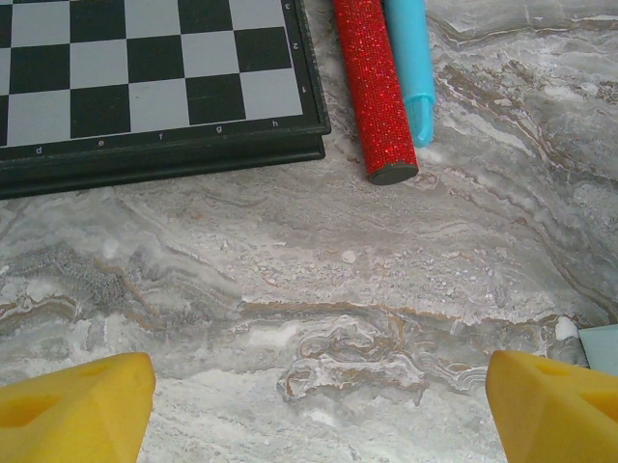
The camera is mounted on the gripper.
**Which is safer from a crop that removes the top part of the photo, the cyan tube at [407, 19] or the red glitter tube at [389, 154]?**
the red glitter tube

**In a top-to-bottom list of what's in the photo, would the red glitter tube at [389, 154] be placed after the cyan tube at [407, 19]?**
yes

